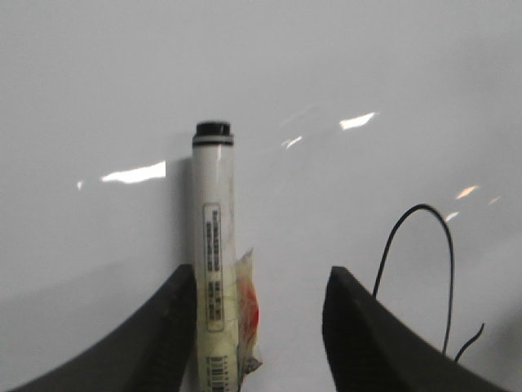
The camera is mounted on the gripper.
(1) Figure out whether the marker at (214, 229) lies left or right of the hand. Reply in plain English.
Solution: In this image, the marker at (214, 229) sits on the gripper's left.
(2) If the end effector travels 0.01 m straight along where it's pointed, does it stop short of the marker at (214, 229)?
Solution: Yep.
